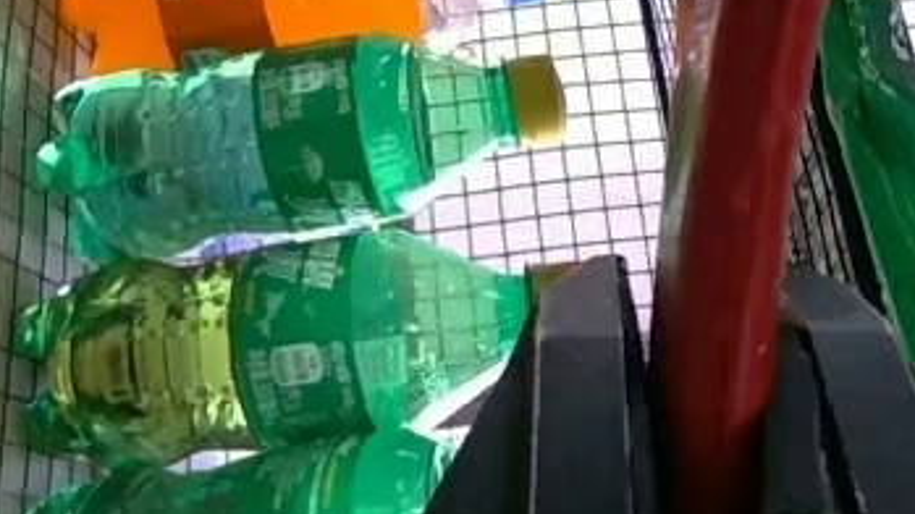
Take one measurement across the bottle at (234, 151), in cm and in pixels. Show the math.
Real size ≈ 16.2 cm
Edges: (42, 181), (563, 102)
Size in pixels = sqrt((563 - 42)^2 + (181 - 102)^2) = 527 px
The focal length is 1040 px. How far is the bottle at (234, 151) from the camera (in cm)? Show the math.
Distance = focal length * real size / size in pixels = 1040 * 16.2 / 527 = 32.0 cm
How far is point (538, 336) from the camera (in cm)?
7.9
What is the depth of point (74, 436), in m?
0.285
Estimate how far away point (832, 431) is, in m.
0.068
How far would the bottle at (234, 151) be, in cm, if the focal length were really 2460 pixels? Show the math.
Distance = focal length * real size / size in pixels = 2460 * 16.2 / 527 = 75.6 cm
